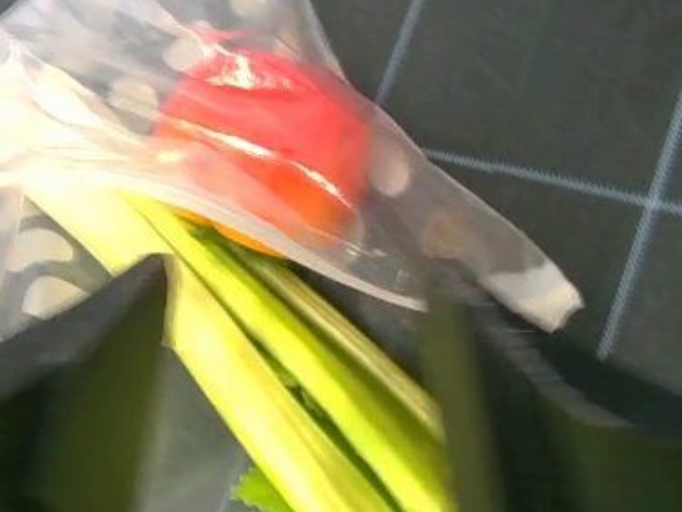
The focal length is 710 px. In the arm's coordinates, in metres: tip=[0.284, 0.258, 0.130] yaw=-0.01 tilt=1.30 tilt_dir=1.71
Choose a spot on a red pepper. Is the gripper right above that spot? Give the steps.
Red pepper: pixel (287, 122)
Where the gripper would land: (457, 359)
Error right in the picture ≈ -0.033 m
Error up in the picture ≈ 0.070 m
Picture right, in the arm's axes = (cos(yaw), sin(yaw)) = (cos(-0.01), sin(-0.01)) = (1.000, -0.010)
Picture up, in the arm's axes = (-sin(yaw), cos(yaw)) = (0.010, 1.000)
Move = error right × picture right + error up × picture up = -0.033 × (1.000, -0.010) + 0.070 × (0.010, 1.000) = (-0.032, 0.070) m
Goal = tip + move = (0.284, 0.258) + (-0.032, 0.070) = (0.252, 0.328) m
Length of the move = √((-0.032)² + 0.070²) = 0.077 m
Lined up (within 0.02 m)? 0.077 ≥ 0.02, so no
